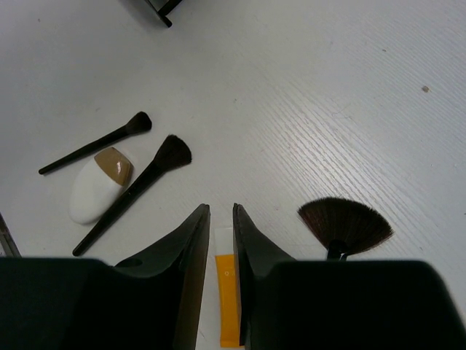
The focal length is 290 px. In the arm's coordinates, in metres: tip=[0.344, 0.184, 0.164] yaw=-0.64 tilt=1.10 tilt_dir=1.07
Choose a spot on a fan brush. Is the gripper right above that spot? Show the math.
Fan brush: pixel (348, 227)
Going straight down, the gripper lands at: (265, 223)
Error right in the image: about 0.076 m
Error up in the image: about -0.005 m
Image right, in the arm's axes = (cos(yaw), sin(yaw)) = (cos(-0.64), sin(-0.64)) = (0.802, -0.597)
Image up, in the arm's axes = (-sin(yaw), cos(yaw)) = (0.597, 0.802)
Move = error right * image right + error up * image up = 0.076 * (0.802, -0.597) + (-0.005) * (0.597, 0.802) = (0.058, -0.049) m
Goal = tip + move = (0.344, 0.184) + (0.058, -0.049) = (0.402, 0.135) m
Distance to move = sqrt(0.058^2 + (-0.049)^2) = 0.076 m
Lined up (within 0.02 m)? 0.076 >= 0.02, so no
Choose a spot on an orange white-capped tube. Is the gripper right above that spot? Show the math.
Orange white-capped tube: pixel (223, 235)
Going straight down, the gripper lands at: (265, 223)
Error right in the image: about -0.040 m
Error up in the image: about -0.012 m
Image right, in the arm's axes = (cos(yaw), sin(yaw)) = (cos(-0.64), sin(-0.64)) = (0.802, -0.597)
Image up, in the arm's axes = (-sin(yaw), cos(yaw)) = (0.597, 0.802)
Move = error right * image right + error up * image up = -0.040 * (0.802, -0.597) + (-0.012) * (0.597, 0.802) = (-0.039, 0.014) m
Goal = tip + move = (0.344, 0.184) + (-0.039, 0.014) = (0.305, 0.198) m
Distance to move = sqrt((-0.039)^2 + 0.014^2) = 0.041 m
Lined up (within 0.02 m)? 0.041 >= 0.02, so no
